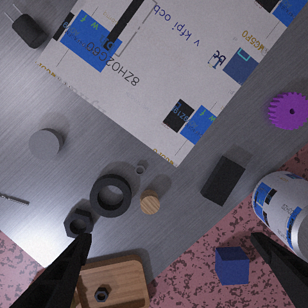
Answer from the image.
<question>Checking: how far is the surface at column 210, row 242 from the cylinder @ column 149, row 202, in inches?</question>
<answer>4.3 in.</answer>
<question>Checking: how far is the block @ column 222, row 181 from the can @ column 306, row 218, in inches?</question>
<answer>4.3 in.</answer>
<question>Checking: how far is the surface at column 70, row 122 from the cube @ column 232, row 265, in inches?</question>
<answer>10.5 in.</answer>
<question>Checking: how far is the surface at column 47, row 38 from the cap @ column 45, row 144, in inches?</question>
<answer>4.7 in.</answer>
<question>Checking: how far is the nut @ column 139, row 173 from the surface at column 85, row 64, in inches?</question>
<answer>5.7 in.</answer>
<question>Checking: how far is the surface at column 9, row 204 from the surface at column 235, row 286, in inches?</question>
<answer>12.7 in.</answer>
